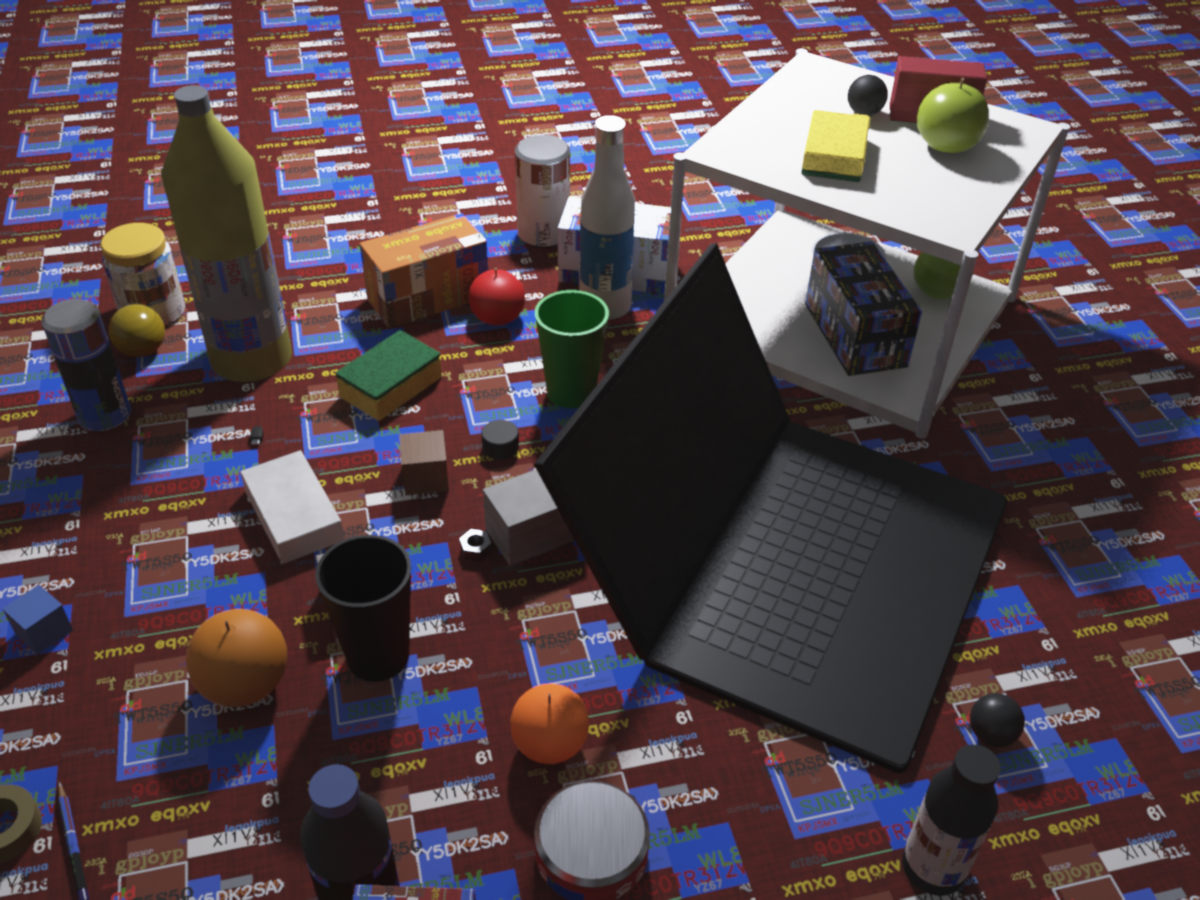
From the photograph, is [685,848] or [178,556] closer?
[685,848]

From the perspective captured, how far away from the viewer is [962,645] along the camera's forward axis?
1065 mm

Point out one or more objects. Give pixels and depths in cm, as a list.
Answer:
- box [423, 269]: 134.5 cm
- jar [142, 270]: 130.5 cm

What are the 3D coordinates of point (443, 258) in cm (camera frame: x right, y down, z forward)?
(-17.4, -21.3, 135.0)

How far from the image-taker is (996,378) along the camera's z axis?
133.0 cm

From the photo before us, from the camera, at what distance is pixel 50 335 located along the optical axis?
1154 mm

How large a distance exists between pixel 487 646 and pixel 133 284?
595mm

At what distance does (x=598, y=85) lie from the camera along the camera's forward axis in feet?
5.920

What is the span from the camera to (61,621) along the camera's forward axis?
1.042 meters

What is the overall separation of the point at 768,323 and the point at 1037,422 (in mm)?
307

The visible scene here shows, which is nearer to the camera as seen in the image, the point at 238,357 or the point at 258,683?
the point at 258,683

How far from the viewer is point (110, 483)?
3.895ft

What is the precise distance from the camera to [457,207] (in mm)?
1557

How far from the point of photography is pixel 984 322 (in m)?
1.378

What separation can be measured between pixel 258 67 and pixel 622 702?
1247mm

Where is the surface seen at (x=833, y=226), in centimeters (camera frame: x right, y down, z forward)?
(29.6, -28.4, 154.2)

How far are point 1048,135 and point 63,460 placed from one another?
3.474 feet
